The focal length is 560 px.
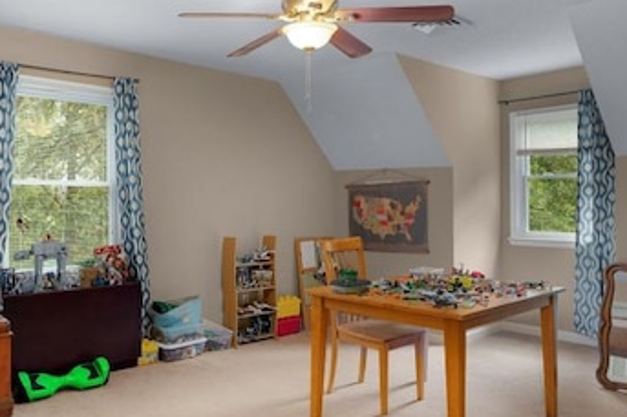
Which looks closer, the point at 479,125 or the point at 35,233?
the point at 35,233

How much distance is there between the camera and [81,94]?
4.08 m

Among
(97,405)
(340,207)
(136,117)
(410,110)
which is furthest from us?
(340,207)

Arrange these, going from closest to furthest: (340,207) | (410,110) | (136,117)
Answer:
1. (136,117)
2. (410,110)
3. (340,207)

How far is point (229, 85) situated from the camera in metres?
5.07

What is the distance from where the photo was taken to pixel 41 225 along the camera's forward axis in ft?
12.7

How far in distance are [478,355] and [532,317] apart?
1.07m

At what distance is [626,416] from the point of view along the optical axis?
3.58 meters

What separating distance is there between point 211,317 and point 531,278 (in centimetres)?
300

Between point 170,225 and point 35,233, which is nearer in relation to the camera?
point 35,233

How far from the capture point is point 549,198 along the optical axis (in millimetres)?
5582

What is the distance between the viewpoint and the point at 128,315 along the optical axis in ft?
13.2

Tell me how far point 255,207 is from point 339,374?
1832 millimetres

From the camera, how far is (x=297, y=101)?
18.6 ft

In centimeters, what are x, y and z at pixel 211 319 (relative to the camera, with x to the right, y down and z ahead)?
(-92, 98, 485)

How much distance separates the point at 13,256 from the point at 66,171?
2.52ft

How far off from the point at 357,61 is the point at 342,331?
7.67 feet

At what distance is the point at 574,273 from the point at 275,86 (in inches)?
124

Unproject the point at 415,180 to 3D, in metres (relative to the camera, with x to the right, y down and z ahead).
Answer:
(0.92, -0.26, 5.44)

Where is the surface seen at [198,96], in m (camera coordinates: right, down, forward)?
(-1.02, -0.98, 4.82)

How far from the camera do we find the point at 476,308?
2.79 meters

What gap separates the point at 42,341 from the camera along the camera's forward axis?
3.51m

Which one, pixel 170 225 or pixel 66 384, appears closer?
pixel 66 384
